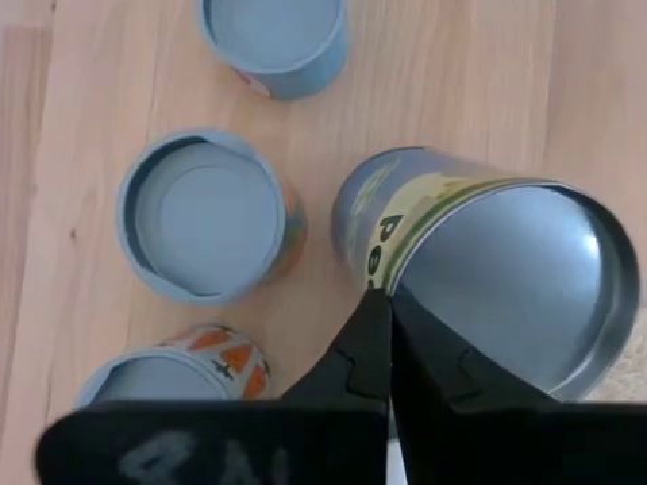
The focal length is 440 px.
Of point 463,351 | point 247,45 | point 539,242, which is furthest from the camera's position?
point 247,45

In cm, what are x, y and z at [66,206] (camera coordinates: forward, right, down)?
(27.7, -15.7, -2.2)

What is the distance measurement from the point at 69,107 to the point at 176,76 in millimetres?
99

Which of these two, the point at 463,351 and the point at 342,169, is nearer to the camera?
the point at 463,351

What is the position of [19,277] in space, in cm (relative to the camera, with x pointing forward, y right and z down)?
(28.1, -18.8, 2.2)

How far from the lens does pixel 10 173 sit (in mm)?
283

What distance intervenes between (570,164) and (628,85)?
0.183 feet

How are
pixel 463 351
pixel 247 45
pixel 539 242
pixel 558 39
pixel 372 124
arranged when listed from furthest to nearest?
pixel 558 39, pixel 372 124, pixel 247 45, pixel 539 242, pixel 463 351

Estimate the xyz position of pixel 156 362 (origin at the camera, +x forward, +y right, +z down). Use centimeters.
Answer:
(16.3, -6.1, 4.4)

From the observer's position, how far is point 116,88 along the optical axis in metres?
0.274

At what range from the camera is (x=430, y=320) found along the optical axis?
0.086 metres

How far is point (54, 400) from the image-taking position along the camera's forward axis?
0.906 feet

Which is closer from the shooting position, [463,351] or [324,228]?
[463,351]

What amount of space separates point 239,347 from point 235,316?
27 millimetres

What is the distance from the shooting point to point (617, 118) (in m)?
0.238

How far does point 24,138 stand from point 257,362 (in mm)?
213

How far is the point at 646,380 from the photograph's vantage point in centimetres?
22.3

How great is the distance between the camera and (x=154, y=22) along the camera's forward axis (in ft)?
0.892

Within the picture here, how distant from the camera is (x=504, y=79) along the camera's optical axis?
20.3 centimetres

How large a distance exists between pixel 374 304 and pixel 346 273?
116 millimetres

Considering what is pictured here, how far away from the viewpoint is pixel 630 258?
0.116 m

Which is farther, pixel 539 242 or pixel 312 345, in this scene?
pixel 312 345

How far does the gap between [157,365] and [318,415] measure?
14.6 centimetres
